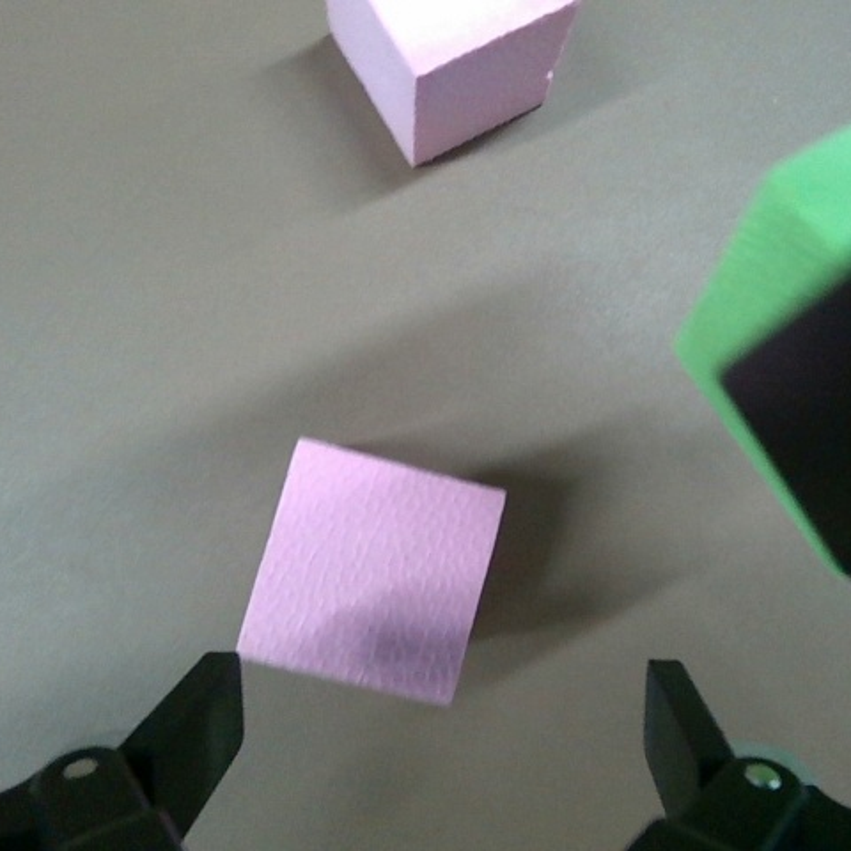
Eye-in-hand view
the pale pink block near 382,545 aperture needed: 6 cm
